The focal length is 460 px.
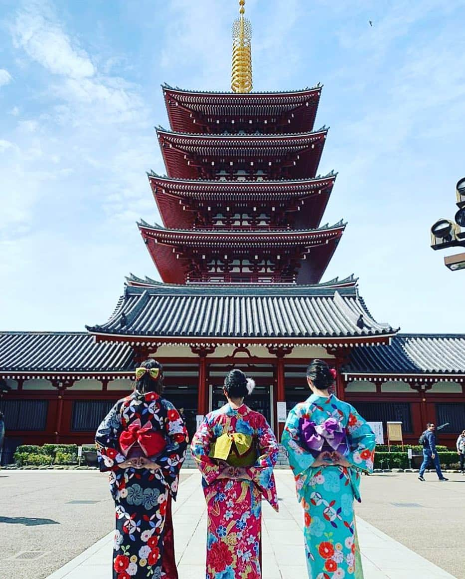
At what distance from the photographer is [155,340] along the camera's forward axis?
51.0ft

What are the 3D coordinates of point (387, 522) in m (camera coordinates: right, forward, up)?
(2.21, 6.50, -3.32)

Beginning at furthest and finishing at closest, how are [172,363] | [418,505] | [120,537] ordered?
[172,363]
[418,505]
[120,537]

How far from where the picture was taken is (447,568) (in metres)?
4.29

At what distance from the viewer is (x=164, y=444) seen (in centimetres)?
336

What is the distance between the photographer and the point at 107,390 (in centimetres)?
1734

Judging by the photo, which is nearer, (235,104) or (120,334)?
(120,334)

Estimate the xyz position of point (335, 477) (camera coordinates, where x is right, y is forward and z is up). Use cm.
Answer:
(72, 322, -133)

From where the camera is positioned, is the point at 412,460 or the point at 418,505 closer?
the point at 418,505

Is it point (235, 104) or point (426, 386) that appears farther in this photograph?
point (235, 104)

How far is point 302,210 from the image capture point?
934 inches

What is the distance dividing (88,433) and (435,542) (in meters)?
14.1

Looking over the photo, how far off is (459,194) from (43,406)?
16.9m

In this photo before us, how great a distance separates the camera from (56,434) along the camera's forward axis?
16844 millimetres

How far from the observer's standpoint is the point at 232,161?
2372cm

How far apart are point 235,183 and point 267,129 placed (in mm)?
5048

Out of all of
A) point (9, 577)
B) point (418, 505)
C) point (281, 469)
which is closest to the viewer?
point (9, 577)

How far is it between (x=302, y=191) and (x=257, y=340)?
9341mm

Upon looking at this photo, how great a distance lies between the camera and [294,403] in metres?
17.9

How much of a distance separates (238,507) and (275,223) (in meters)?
20.1

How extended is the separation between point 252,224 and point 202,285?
442 centimetres

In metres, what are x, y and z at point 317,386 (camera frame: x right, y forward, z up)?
(0.64, 3.42, -0.73)

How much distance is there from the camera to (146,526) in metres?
3.22
